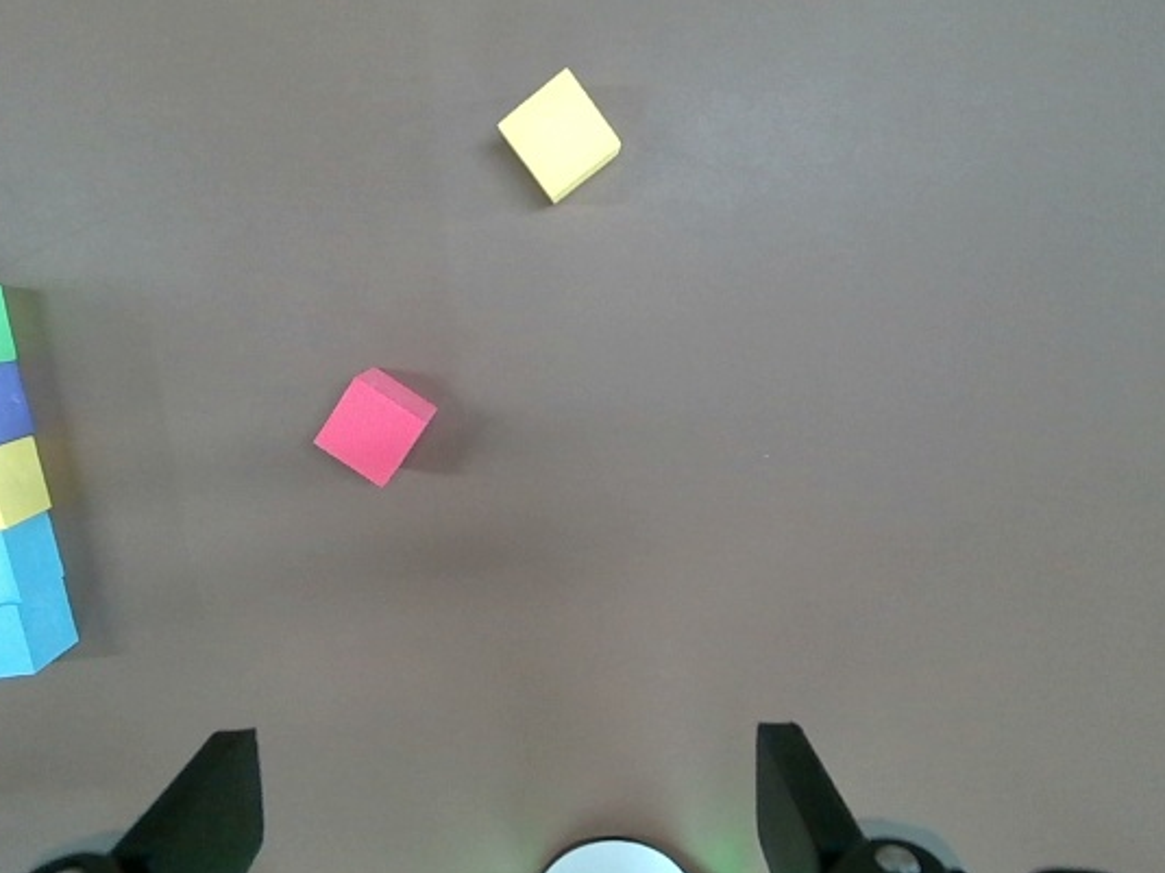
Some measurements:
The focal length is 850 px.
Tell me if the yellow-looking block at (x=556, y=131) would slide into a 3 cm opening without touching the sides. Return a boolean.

False

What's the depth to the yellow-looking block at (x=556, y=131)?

57.1 cm

